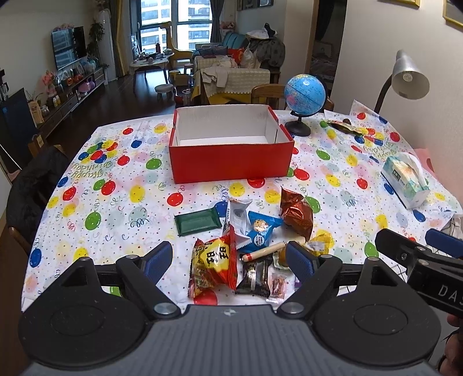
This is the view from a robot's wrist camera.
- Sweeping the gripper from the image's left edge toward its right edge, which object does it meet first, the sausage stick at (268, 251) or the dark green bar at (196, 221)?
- The dark green bar.
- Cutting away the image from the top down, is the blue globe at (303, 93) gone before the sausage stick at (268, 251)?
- Yes.
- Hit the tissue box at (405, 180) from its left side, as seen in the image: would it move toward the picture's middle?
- No.
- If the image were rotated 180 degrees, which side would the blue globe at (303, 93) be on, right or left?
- Left.
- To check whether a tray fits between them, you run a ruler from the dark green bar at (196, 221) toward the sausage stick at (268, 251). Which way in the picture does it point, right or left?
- Right.
